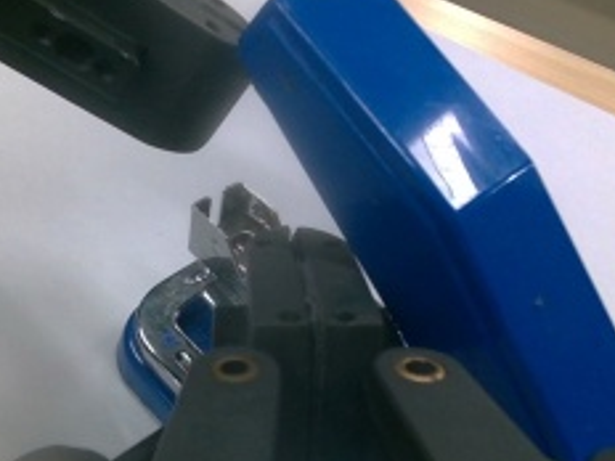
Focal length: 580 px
- depth diff the shiny staple rail at (x=213, y=231) - point (x=361, y=438): 46mm
- depth diff point (x=3, y=115) - point (x=160, y=123): 108mm
- depth diff point (x=465, y=38) - point (x=277, y=131): 137mm
- depth diff point (x=86, y=237) - point (x=91, y=438): 43mm
